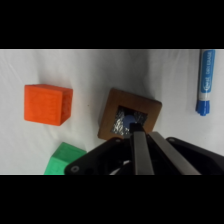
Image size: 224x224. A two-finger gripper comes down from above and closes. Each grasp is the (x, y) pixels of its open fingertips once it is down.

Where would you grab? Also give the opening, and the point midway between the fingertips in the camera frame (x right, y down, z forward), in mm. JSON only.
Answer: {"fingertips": [[35, 81], [70, 121]], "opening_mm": 90, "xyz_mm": [-104, -20, 214]}

